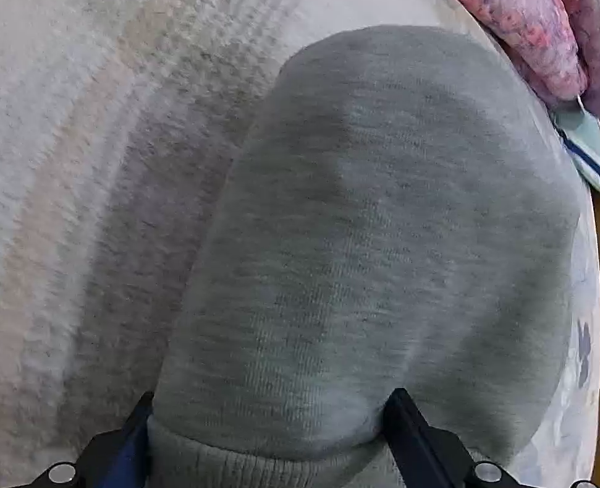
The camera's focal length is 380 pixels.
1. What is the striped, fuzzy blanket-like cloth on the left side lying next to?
The grey garment
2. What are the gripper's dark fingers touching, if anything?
They are touching a piece of grey knit fabric with a ribbed edge.
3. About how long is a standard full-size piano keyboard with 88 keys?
It is about 1.2 metres, or roughly 4 feet, long.
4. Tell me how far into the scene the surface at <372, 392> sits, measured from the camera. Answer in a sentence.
From the viewpoint of this photo, the surface at <372, 392> is 9.8 centimeters away.
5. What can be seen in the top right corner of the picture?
It is a puffy pink fabric item with a floral-looking pattern.
